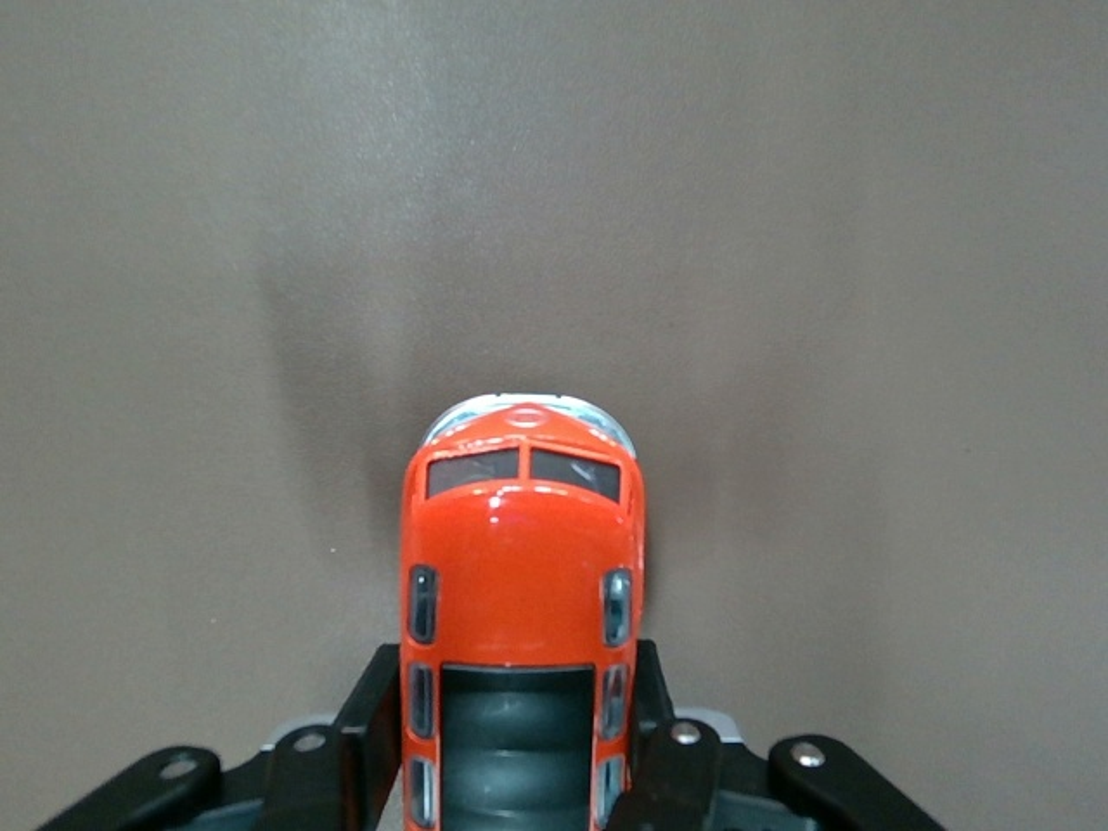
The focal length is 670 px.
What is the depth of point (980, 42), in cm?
16.3
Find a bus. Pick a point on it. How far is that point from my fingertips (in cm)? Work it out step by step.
Where the fingertips would meet: pixel (517, 676), depth ≈ 16.4 cm
Bus: pixel (525, 497), depth ≈ 11.8 cm
Ahead = object depth - fingertip depth = 11.8 - 16.4 = -4.6 cm
Right of the fingertips ≈ 0.4 cm
Down from the fingertips ≈ -4.9 cm
Total distance = sqrt(ahead^2 + right^2 + down^2) = sqrt((-4.6)^2 + 0.4^2 + (-4.9)^2) = 6.7 cm
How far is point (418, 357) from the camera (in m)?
0.17
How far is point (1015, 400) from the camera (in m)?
0.17
